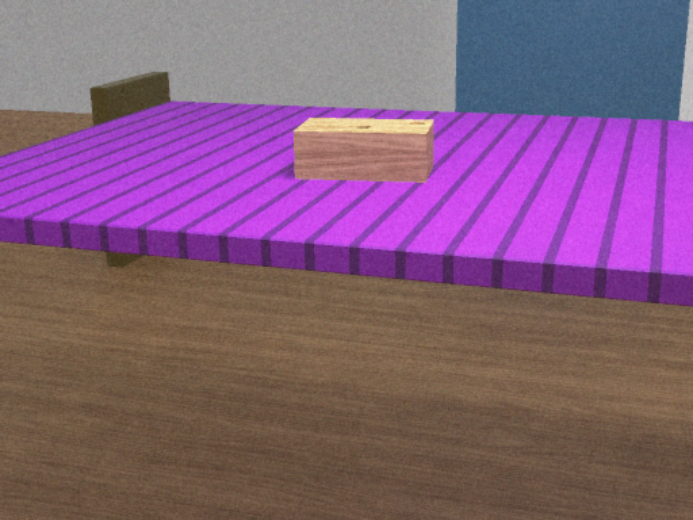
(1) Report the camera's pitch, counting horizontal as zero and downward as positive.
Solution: Approximately 18 deg.
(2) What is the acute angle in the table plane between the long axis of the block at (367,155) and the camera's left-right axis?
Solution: Approximately 10 deg.
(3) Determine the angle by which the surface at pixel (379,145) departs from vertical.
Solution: Approximately 0 deg.
